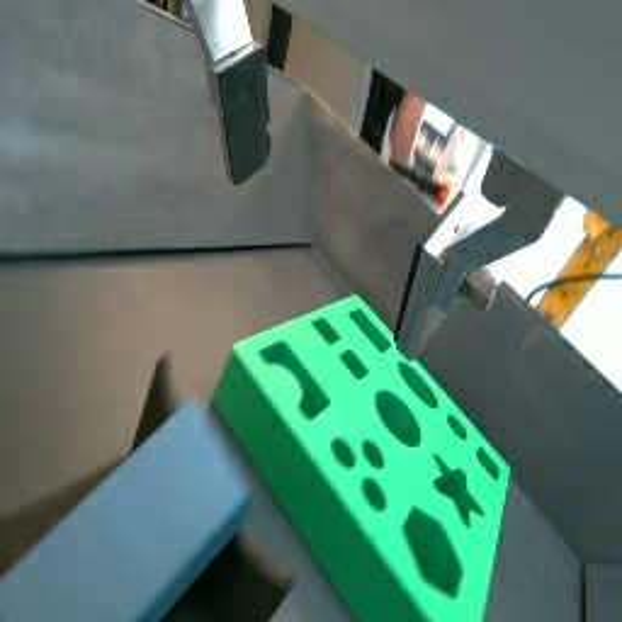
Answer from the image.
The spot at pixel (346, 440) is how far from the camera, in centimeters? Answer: 30.2 cm, roughly.
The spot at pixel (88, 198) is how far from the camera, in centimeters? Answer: 35.2 cm, roughly.
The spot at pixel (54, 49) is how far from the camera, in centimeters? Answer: 33.9 cm, roughly.
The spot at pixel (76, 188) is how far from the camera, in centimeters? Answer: 34.4 cm, roughly.
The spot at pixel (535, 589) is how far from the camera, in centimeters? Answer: 39.0 cm, roughly.
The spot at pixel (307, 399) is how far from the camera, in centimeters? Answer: 33.8 cm, roughly.
